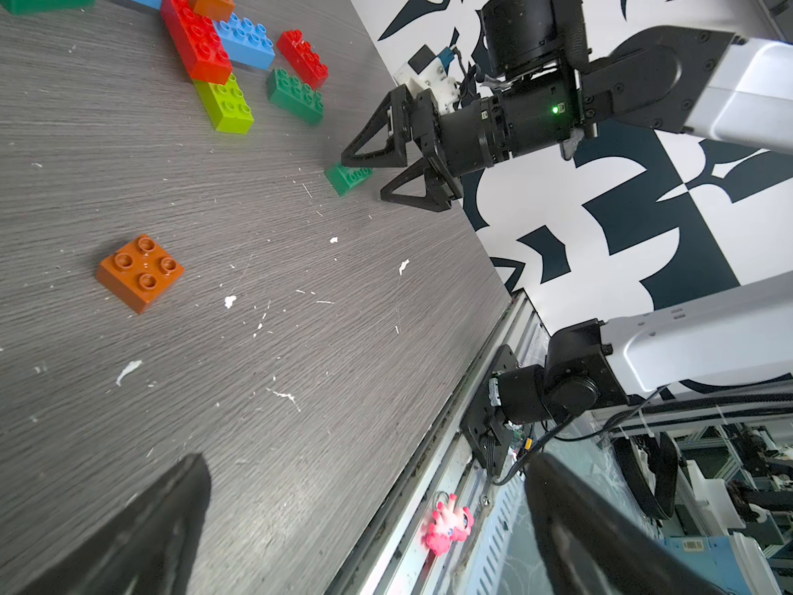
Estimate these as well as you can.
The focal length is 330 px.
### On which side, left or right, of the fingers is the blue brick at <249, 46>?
left

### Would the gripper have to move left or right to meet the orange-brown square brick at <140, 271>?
left

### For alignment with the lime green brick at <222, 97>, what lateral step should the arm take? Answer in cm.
12.4 left

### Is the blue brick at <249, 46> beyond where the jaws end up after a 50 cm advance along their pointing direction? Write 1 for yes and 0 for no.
0

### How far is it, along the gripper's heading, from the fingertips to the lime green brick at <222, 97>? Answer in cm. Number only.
27.3

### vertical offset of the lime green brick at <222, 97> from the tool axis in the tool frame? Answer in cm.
9.4 up

